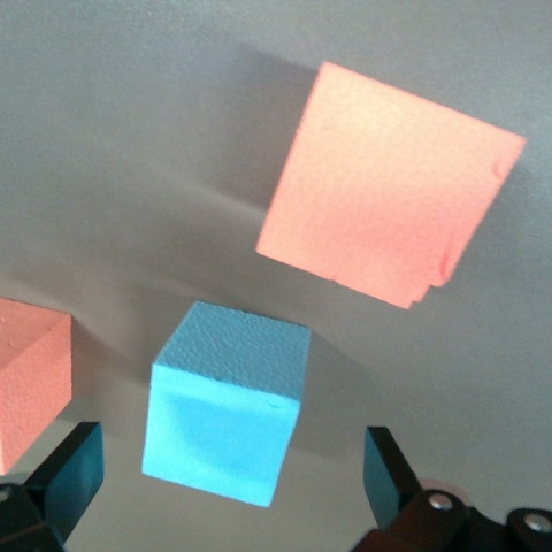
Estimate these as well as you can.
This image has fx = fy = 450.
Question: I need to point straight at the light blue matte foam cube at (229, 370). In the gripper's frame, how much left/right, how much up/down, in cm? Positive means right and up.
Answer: (-0.3, 2.5)

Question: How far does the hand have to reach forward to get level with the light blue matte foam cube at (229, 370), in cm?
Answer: 1.8

